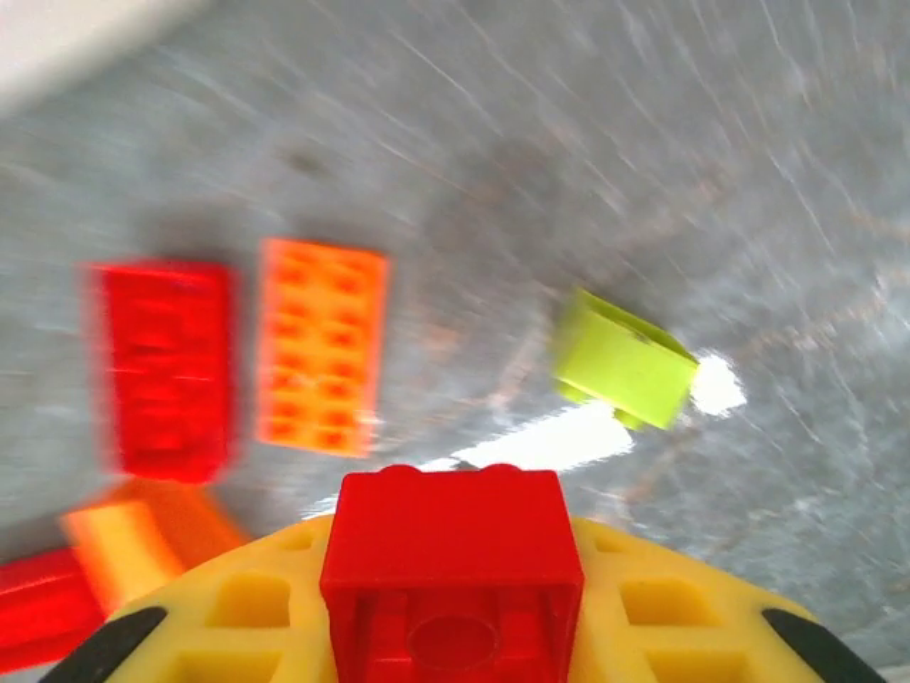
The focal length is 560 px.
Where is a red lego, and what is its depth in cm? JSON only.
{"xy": [452, 579], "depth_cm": 6.2}
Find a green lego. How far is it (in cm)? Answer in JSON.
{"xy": [617, 359], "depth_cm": 13.5}
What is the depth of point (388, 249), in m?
0.17
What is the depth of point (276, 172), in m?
0.16
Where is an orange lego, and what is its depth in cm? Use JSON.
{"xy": [323, 309], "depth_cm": 16.0}
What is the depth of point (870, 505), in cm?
17.3
